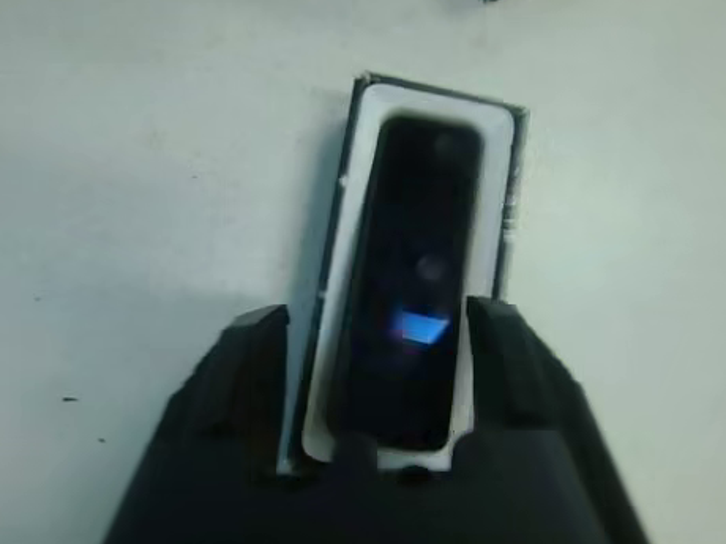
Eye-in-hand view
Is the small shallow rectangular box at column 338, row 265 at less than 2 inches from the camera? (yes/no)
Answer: No
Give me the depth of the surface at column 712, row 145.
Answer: 6.7 inches
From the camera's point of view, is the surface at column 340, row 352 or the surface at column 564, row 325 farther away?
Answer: The surface at column 564, row 325
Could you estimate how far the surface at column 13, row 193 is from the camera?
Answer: 5.3 inches
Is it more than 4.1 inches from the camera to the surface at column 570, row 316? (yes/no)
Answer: Yes
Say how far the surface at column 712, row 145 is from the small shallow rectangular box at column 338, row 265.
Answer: 5.8 inches
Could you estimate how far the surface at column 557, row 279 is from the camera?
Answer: 6.0 inches
